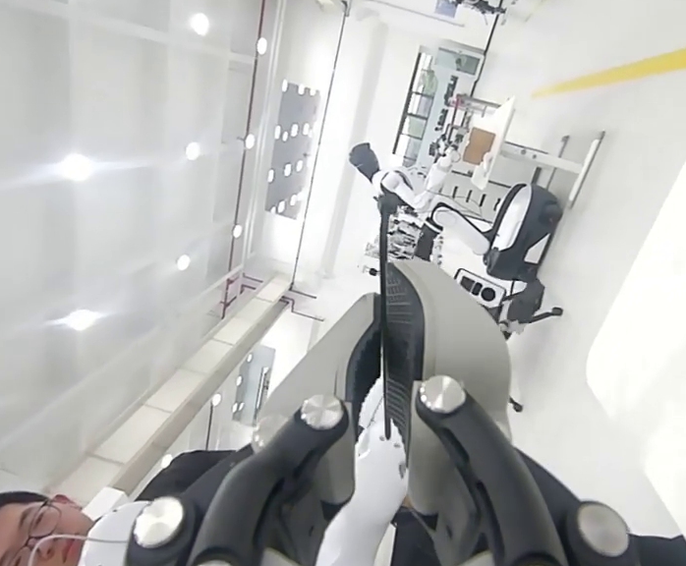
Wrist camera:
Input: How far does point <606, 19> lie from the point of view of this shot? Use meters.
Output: About 3.057 meters
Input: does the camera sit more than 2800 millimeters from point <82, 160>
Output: Yes
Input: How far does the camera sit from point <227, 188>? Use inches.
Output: About 269.8 inches
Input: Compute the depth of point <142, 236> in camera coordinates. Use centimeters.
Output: About 546.8 centimeters
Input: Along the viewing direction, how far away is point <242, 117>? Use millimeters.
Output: About 6777 millimeters
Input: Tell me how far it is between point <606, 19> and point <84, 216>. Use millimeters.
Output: About 4979 millimeters
